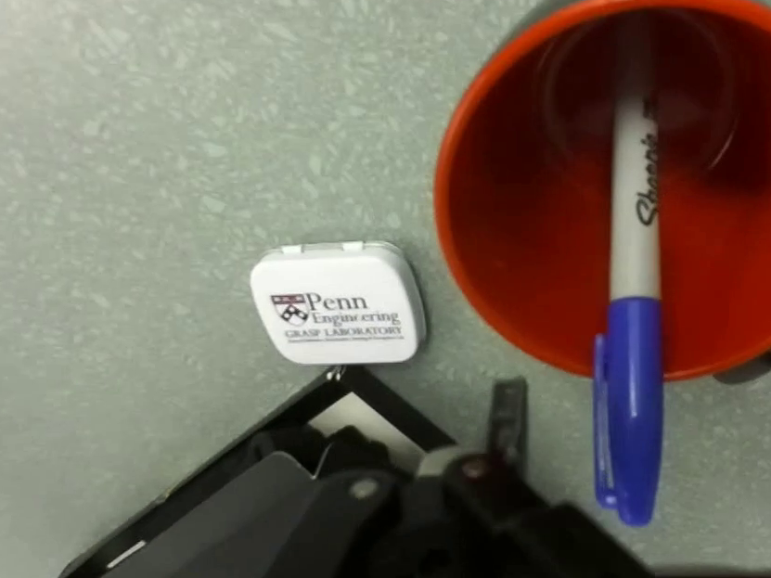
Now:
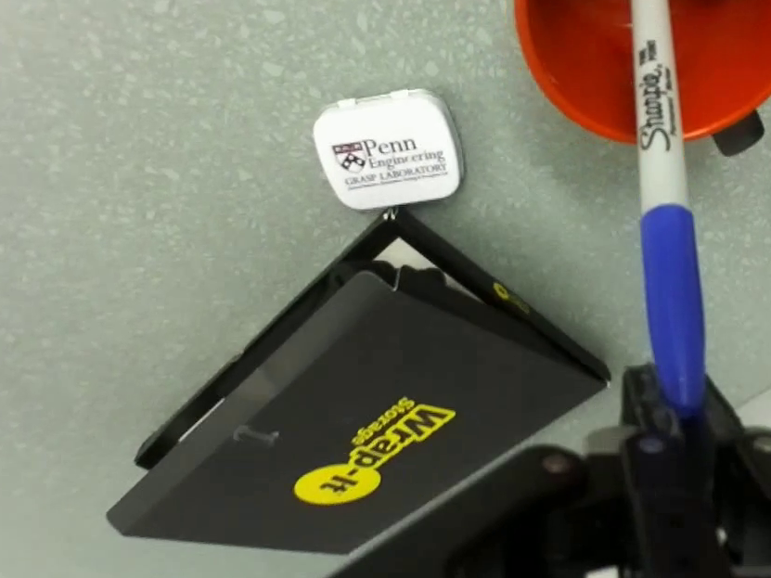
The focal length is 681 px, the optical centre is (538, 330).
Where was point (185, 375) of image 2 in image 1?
[115, 502]
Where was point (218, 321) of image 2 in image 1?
[151, 453]
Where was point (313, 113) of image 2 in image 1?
[256, 255]
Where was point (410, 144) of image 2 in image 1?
[360, 302]
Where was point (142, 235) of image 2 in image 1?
[69, 357]
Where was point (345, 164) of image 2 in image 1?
[285, 316]
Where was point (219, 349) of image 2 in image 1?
[152, 480]
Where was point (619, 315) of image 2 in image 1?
hidden
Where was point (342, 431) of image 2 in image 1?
out of view
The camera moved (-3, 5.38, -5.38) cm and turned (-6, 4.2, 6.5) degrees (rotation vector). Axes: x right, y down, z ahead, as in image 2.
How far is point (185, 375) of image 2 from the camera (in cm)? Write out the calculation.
Match in image 1: (115, 502)
Lens distortion: small
With the camera's turn undone = (115, 502) rotated by (6, -4.2, -6.5) degrees = (73, 485)
Parallax in x = 73 - 185 = -112 px
Pixels from centre = 73 - 538 = -465 px
Depth = (focal length * move right - pixels from centre * move ahead) / parallax = (681 * (-3) - (-465) * (-5.38)) / (-112) = (-2043 - 2501.7) / (-112) = -4544.7 / (-112) = 40.6 cm
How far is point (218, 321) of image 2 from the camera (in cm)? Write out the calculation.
Match in image 1: (151, 453)
Lens distortion: small
With the camera's turn undone = (151, 453) rotated by (6, -4.2, -6.5) degrees = (103, 431)
Parallax in x = 103 - 218 = -115 px
Pixels from centre = 103 - 538 = -435 px
Depth = (focal length * move right - pixels from centre * move ahead) / parallax = (681 * (-3) - (-435) * (-5.38)) / (-115) = (-2043 - 2340.3) / (-115) = -4383.3 / (-115) = 38.1 cm
